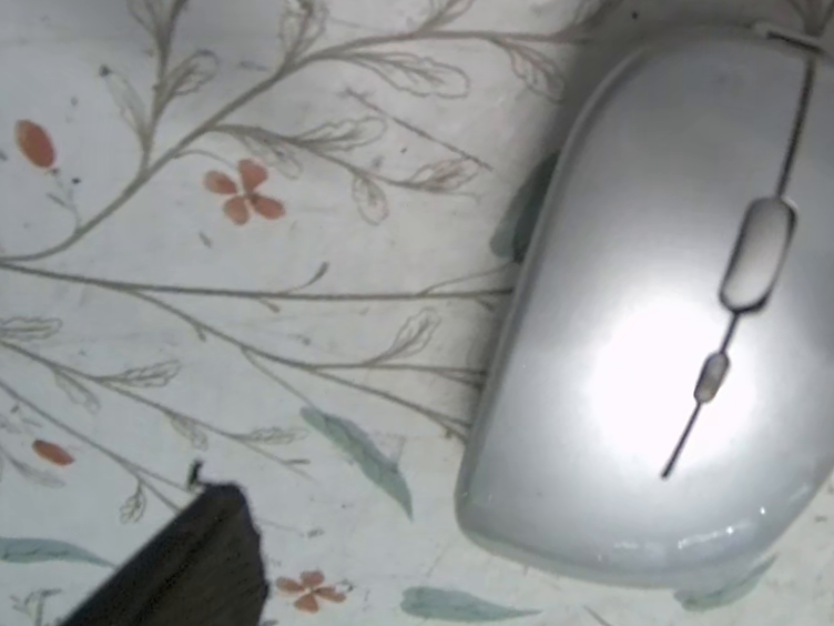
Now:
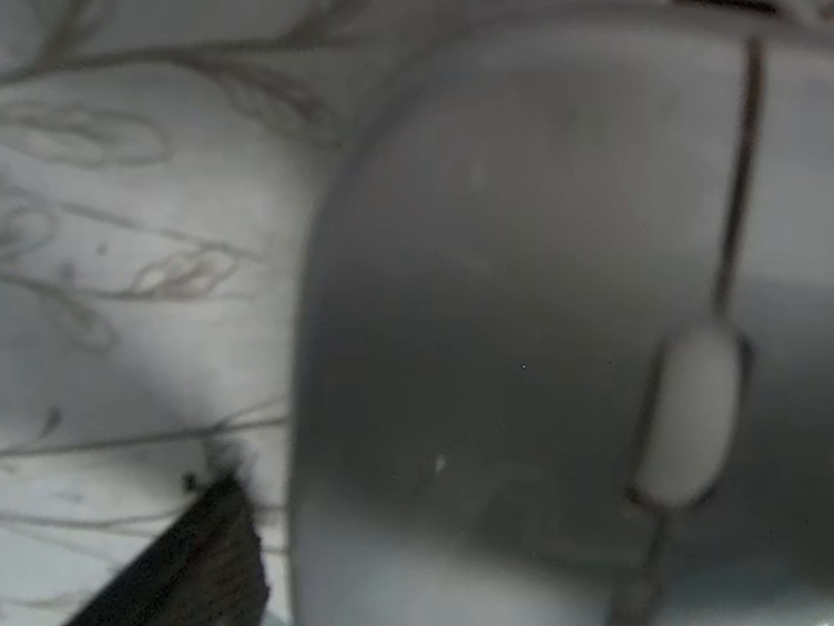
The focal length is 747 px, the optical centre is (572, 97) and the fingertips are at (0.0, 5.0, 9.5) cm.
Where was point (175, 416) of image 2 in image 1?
[399, 281]
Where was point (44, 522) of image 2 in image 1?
[276, 359]
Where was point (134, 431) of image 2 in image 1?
[368, 289]
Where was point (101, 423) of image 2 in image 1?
[349, 279]
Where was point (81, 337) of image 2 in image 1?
[366, 211]
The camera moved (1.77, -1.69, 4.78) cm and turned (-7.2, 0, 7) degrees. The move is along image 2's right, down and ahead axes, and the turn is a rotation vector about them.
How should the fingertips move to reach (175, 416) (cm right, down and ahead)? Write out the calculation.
In image 1: (399, 281)
Lens distortion: small
Without the rotation = (399, 281) rotated by (7.2, 0, -7) degrees = (421, 203)
Disparity in x = 421 - 175 = 246 px
Pixels from centre = 421 - 572 = -151 px
Depth = (focal length × move right - pixels from centre × move ahead) / disparity = (747 × 1.77 - (-151) × 4.78) / 246 = (1322.19 - (-721.78)) / 246 = 2043.97 / 246 = 8.3 cm
Right of the camera ≈ -4.4 cm
Down from the camera ≈ 3.3 cm
From the fingertips = (right, down, depth) - fingertips = (-4.4, 3.3, 8.3) - (0.0, 5.0, 9.5) = (-4.4, -1.7, -1.2) cm
Between the fingers? no
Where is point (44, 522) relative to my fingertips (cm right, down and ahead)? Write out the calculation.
In image 1: (276, 359)
Lens distortion: small
Without the rotation = (276, 359) rotated by (7.2, 0, -7) degrees = (314, 290)
Disparity in x = 314 - 44 = 270 px
Pixels from centre = 314 - 572 = -258 px
Depth = (focal length × move right - pixels from centre × move ahead) / disparity = (747 × 1.77 - (-258) × 4.78) / 270 = (1322.19 - (-1233.24)) / 270 = 2555.43 / 270 = 9.5 cm
Right of the camera ≈ -6.7 cm
Down from the camera ≈ 5.0 cm
From the fingertips = (right, down, depth) - fingertips = (-6.7, 5.0, 9.5) - (0.0, 5.0, 9.5) = (-6.7, 0.0, 0.0) cm
Between the fingers? no
